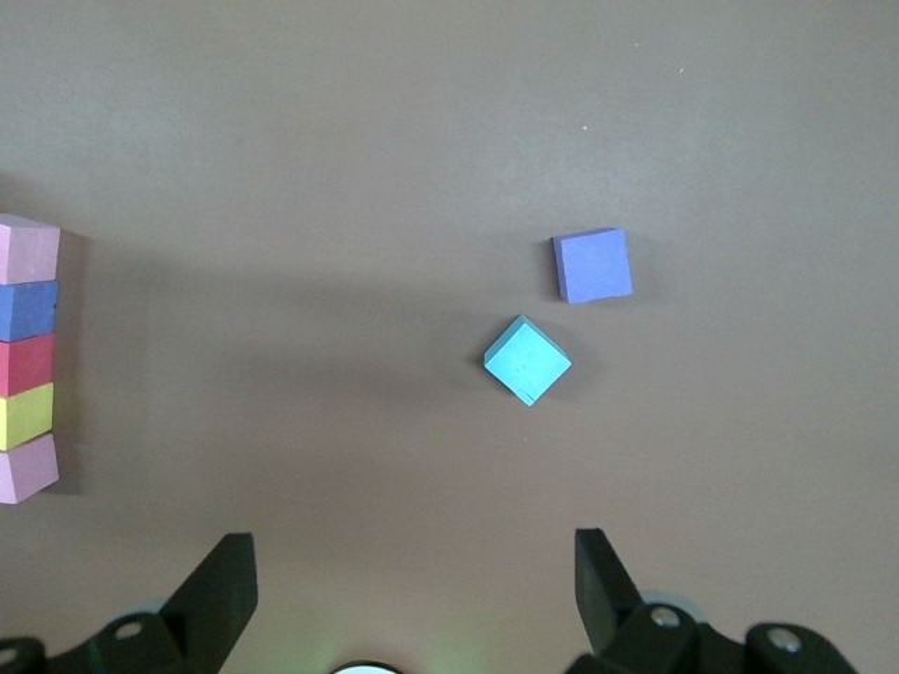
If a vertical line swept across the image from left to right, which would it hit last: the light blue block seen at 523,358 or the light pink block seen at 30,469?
the light blue block

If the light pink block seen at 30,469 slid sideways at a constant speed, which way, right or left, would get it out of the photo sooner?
left

